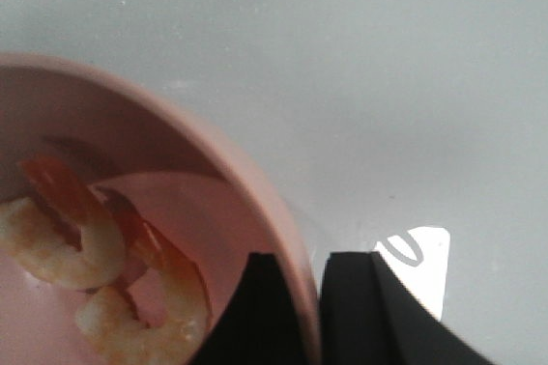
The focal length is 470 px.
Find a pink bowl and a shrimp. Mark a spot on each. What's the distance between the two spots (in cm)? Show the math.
Pink bowl: pixel (126, 140), depth ≈ 14.6 cm
Shrimp: pixel (31, 238), depth ≈ 15.0 cm
Gap across the image ≈ 4.4 cm
Depth gap = 15.0 − 14.6 = 0.4 cm
Distance = √(gap across the image² + depth gap²) = √(4.4² + 0.4²) = 4.4 cm
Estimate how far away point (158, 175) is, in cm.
15.5
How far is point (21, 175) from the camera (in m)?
0.145
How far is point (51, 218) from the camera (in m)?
0.152
